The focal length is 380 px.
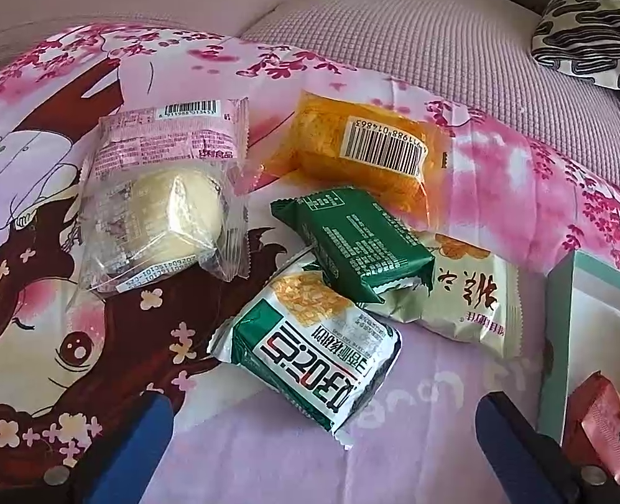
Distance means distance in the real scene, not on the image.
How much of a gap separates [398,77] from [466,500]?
0.342m

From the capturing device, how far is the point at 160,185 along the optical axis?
156 millimetres

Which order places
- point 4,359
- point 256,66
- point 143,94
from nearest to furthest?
point 4,359, point 143,94, point 256,66

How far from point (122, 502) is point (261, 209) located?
0.171 m

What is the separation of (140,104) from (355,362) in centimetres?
23.8

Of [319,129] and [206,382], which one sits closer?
[206,382]

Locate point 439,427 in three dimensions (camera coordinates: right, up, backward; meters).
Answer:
(0.060, -0.081, -0.157)

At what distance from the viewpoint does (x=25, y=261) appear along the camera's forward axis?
0.182m

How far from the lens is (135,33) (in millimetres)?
329

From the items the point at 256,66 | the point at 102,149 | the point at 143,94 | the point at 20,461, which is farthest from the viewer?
the point at 256,66

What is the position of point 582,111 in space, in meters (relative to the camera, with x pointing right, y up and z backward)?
(0.305, 0.169, -0.331)

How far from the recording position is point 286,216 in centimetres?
20.4

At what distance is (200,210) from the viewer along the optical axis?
6.40 inches

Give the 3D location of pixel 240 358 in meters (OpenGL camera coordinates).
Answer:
(-0.029, -0.044, -0.155)

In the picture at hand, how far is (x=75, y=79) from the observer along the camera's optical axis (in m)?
0.268

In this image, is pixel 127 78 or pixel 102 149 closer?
pixel 102 149

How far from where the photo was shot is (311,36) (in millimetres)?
365

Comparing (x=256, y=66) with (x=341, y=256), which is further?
(x=256, y=66)

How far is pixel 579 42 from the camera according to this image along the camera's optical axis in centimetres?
33.3

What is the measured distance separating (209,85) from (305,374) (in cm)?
23.6

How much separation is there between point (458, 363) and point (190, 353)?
0.131 meters

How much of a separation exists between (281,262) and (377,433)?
3.84 inches

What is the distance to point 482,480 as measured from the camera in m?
0.143
